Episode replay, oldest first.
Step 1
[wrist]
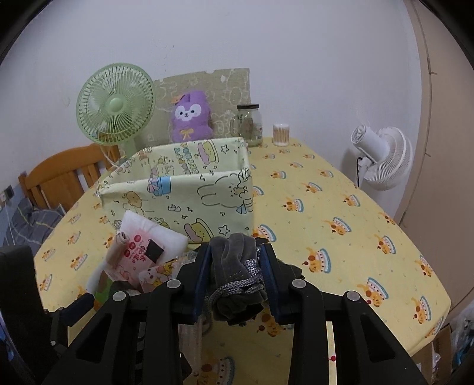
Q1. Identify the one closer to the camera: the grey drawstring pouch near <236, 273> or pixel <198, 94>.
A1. Closer: the grey drawstring pouch near <236, 273>

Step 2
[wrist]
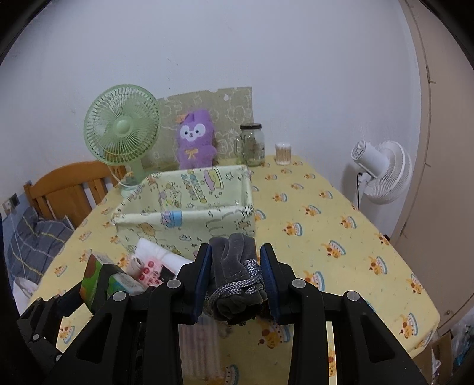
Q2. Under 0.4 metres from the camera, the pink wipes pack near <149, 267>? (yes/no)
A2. Yes.

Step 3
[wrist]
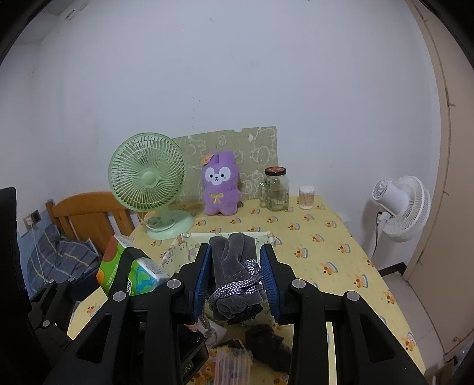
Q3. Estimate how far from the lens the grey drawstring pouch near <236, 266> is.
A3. That's 0.105 metres.

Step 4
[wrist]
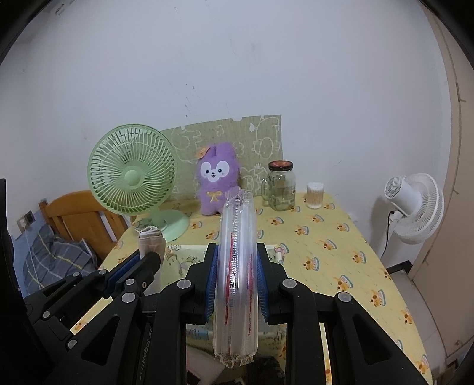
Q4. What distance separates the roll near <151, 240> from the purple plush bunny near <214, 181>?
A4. The distance is about 0.396 metres.

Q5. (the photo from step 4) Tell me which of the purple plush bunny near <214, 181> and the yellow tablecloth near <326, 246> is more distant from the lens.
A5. The purple plush bunny is farther.

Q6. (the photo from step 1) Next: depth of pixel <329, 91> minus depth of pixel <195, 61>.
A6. By about 0.081 metres.

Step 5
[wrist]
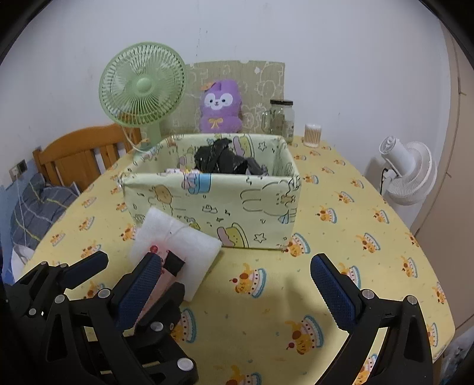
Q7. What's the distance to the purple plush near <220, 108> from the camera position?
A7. It's about 0.498 metres away.

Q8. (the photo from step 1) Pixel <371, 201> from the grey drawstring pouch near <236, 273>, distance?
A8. I'd say 0.316 metres.

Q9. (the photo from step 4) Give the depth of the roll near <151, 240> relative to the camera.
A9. The roll near <151, 240> sits about 0.146 metres away.

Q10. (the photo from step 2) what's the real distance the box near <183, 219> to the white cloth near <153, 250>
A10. Close to 0.063 metres.

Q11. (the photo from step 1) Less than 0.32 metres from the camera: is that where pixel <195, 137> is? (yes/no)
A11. No.

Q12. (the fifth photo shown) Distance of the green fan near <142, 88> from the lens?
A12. The green fan near <142, 88> sits about 0.301 metres away.

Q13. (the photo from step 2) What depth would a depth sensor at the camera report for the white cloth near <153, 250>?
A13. Roughly 0.214 metres from the viewpoint.

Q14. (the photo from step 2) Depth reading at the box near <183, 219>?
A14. Roughly 0.204 metres from the viewpoint.

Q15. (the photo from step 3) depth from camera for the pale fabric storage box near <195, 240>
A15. Depth: 0.367 metres.

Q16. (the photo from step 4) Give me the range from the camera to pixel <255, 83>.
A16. Maybe 0.478 metres.

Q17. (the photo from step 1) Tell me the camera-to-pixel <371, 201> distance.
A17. Maybe 0.278 metres.

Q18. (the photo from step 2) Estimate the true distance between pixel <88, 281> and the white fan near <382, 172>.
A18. Just about 0.860 metres.

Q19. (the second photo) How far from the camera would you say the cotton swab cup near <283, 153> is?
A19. I'd estimate 0.584 metres.

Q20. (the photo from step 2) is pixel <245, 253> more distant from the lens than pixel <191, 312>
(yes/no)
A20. Yes.

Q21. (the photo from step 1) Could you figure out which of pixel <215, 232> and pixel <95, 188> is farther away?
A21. The more distant is pixel <95, 188>.

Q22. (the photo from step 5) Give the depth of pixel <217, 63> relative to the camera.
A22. Depth: 0.486 metres.

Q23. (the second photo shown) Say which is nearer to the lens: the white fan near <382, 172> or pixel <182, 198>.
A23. That would be pixel <182, 198>.

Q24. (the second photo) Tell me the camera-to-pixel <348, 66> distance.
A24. 0.510 metres, roughly.

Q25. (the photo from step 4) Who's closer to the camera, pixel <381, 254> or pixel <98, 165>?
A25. Pretty sure it's pixel <98, 165>.

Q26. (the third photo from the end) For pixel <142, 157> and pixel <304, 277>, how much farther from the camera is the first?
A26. The gap is 0.062 metres.

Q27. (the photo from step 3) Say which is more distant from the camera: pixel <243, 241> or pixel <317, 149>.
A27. Probably pixel <317, 149>.

